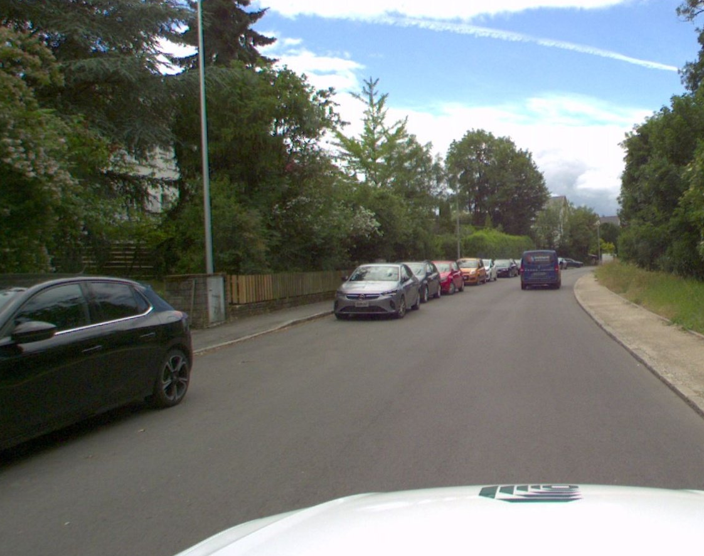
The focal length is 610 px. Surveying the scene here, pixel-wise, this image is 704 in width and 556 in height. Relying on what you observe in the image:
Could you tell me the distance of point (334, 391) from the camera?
7561 mm

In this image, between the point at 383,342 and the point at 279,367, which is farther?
the point at 383,342

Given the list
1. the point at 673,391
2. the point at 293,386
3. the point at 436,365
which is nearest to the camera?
the point at 673,391

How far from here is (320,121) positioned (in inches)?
803

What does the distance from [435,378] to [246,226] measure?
10.6 meters

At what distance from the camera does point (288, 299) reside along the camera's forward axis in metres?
19.4

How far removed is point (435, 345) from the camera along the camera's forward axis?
11062 mm

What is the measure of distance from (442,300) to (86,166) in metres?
13.7

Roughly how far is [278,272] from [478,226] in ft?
156

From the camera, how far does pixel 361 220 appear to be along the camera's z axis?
26.1 meters

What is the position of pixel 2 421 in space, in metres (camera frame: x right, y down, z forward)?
(-2.36, 1.00, 5.24)

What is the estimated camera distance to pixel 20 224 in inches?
403

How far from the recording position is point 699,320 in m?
10.3

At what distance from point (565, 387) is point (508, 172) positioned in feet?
214

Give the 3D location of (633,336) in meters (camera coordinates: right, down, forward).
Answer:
(5.07, 1.08, 10.23)

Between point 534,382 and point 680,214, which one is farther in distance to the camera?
point 680,214

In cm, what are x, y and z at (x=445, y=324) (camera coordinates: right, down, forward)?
(227, 108, 1440)

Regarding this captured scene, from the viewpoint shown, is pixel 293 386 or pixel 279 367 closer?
pixel 293 386

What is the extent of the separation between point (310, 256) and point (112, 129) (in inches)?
267

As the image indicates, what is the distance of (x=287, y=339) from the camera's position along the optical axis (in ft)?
42.2

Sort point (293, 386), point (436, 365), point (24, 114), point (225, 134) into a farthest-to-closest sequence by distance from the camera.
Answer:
1. point (225, 134)
2. point (24, 114)
3. point (436, 365)
4. point (293, 386)

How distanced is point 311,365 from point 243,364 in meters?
1.10

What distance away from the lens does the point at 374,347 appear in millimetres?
11094
